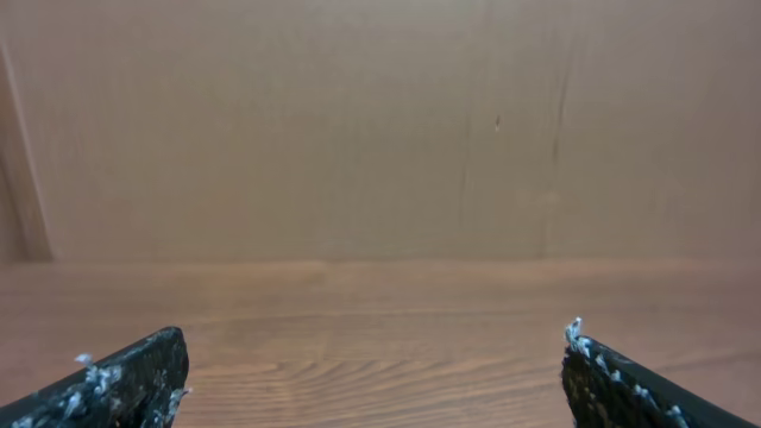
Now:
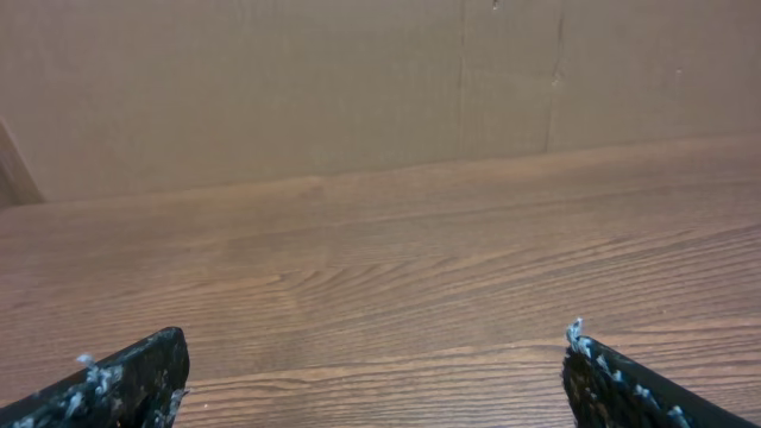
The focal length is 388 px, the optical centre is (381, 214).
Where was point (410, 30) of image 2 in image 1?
[421, 139]
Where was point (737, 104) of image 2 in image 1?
[717, 228]
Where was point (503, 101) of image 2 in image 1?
[502, 208]
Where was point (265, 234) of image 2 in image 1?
[266, 318]
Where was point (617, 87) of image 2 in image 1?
[607, 204]
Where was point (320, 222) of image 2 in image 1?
[321, 310]
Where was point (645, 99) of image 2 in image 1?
[632, 217]
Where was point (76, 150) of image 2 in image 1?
[96, 215]
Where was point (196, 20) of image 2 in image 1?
[231, 114]
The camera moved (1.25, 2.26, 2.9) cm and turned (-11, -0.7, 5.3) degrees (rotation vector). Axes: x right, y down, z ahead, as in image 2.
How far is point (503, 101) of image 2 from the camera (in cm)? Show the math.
In image 1: (502, 208)
Lens distortion: small
Corrected for the turn = (502, 208) rotated by (11, 0.7, -5.3) degrees = (506, 120)
Parallax in y = 120 - 101 = 19 px
Pixels from centre = 120 - 214 = -94 px
Depth = (focal length * move down - pixels from centre * move ahead) / parallax = (388 * 2.26 - (-94) * 2.9) / 19 = (876.88 - (-272.6)) / 19 = 1149.48 / 19 = 60.5 cm
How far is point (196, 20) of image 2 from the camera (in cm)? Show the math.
In image 1: (231, 114)
Lens distortion: small
Corrected for the turn = (231, 114) rotated by (11, 0.7, -5.3) degrees = (214, 46)
Parallax in y = 46 - 20 = 26 px
Pixels from centre = 46 - 214 = -168 px
Depth = (focal length * move down - pixels from centre * move ahead) / parallax = (388 * 2.26 - (-168) * 2.9) / 26 = (876.88 - (-487.2)) / 26 = 1364.08 / 26 = 52.5 cm
